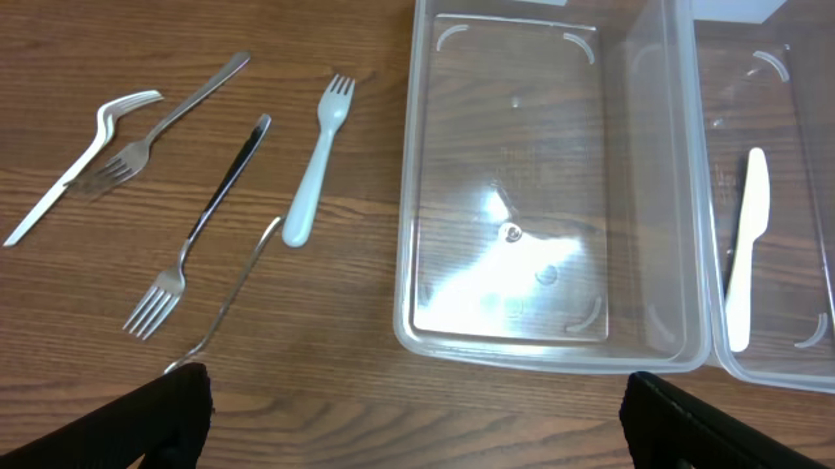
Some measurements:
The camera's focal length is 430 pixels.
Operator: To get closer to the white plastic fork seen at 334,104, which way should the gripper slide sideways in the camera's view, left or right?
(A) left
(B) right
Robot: A
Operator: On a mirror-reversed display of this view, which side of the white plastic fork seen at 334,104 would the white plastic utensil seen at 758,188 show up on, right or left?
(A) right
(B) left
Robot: B
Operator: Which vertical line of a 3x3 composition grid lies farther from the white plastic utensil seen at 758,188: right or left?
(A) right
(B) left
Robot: B
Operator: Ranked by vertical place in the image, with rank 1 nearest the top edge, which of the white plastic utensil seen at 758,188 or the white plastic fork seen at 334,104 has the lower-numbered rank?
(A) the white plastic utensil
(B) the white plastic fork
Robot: B
